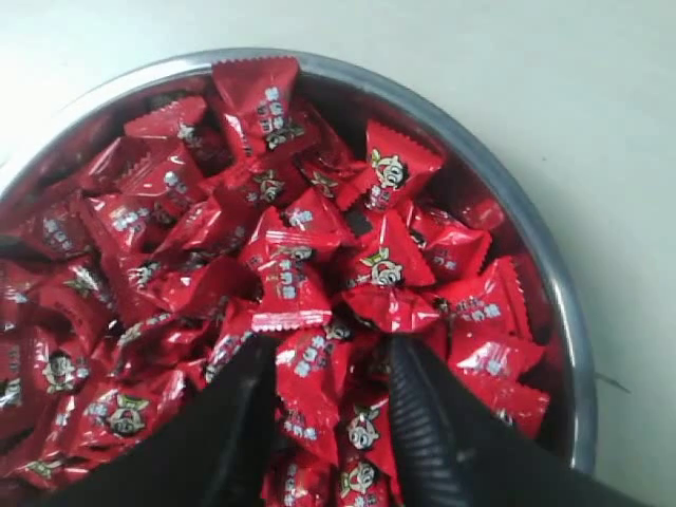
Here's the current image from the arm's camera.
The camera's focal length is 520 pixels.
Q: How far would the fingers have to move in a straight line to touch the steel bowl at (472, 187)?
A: 9.1 centimetres
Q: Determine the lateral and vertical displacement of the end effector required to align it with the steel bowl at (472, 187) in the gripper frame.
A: right: 4.9 centimetres; up: 2.3 centimetres
